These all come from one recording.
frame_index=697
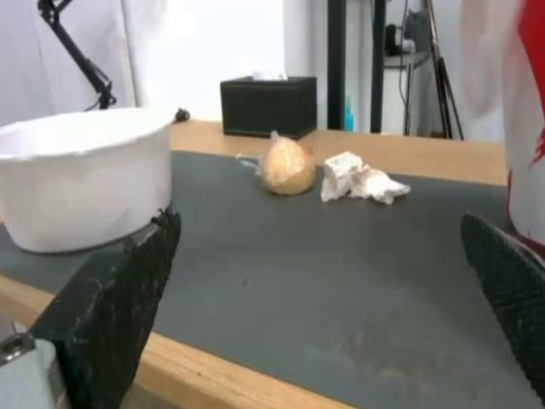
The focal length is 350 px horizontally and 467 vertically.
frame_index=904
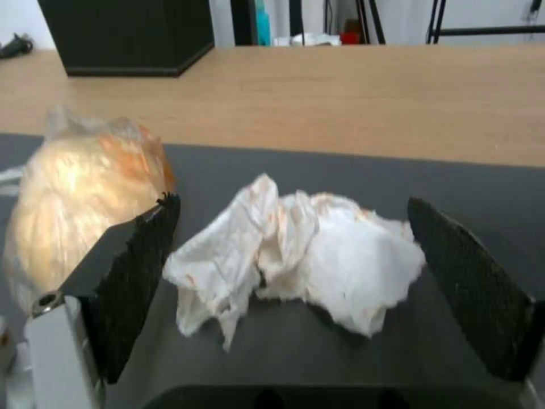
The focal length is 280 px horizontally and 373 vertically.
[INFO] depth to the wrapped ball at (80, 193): 5.2in
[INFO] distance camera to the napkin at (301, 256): 5.1in
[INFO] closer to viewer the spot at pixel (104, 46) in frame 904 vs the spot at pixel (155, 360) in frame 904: The spot at pixel (155, 360) in frame 904
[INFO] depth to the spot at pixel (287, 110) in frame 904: 11.7in
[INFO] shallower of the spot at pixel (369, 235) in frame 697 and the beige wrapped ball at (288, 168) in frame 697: The spot at pixel (369, 235) in frame 697
